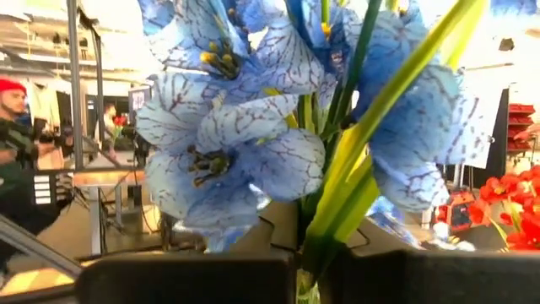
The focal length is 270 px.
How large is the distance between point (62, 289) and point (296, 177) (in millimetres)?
671

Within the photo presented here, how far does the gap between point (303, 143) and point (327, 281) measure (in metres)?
0.039

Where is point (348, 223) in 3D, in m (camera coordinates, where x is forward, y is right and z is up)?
(0.070, 0.020, -0.018)

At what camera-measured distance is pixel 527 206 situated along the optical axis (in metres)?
0.254

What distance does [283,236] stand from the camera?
0.212 feet

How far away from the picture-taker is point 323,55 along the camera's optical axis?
81mm

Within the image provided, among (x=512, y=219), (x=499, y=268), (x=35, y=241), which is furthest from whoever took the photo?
(x=35, y=241)

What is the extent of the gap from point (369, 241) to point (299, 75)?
0.159ft

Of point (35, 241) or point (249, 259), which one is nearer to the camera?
point (249, 259)

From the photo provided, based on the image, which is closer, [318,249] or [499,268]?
[499,268]

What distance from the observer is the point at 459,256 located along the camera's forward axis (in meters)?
0.035

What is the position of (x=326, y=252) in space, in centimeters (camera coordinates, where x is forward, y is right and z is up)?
(7.3, 1.6, -2.7)

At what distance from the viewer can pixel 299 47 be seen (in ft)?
0.263

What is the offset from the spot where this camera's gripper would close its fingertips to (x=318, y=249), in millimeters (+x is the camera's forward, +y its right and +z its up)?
(-32, 4, -9)

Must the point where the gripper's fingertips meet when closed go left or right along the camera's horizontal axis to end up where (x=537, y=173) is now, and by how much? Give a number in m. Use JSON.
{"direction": "right", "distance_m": 0.260}

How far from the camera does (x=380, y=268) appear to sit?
47 millimetres

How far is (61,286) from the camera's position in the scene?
0.543 meters

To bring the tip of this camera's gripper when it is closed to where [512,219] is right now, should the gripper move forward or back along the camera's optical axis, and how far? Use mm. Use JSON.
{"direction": "forward", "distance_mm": 146}

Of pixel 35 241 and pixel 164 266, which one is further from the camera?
pixel 35 241

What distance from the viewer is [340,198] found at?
7.5 cm

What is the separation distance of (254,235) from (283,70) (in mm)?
47

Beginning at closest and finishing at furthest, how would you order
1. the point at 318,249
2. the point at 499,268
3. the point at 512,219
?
the point at 499,268, the point at 318,249, the point at 512,219

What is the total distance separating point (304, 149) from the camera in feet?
0.254

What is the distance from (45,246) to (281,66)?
63.9 cm

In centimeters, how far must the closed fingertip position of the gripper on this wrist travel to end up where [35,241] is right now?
60.9

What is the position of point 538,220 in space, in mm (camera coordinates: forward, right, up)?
(223, 222, -57)
